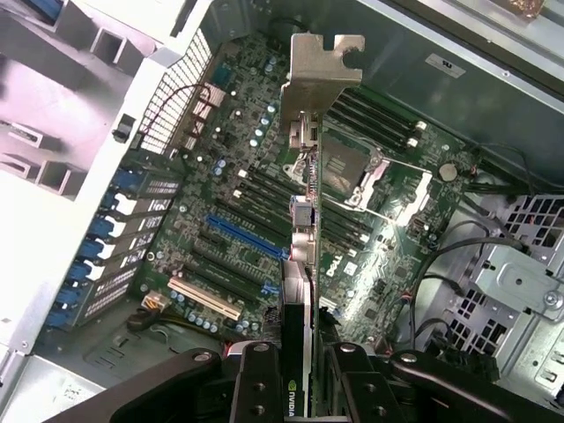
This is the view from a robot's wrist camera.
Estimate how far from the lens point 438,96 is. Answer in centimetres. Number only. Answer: 32.0
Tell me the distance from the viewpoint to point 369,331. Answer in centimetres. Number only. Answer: 39.6
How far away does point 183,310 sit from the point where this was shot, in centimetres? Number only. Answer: 39.2
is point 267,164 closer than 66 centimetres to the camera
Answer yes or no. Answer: yes
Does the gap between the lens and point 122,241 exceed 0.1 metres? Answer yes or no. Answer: yes
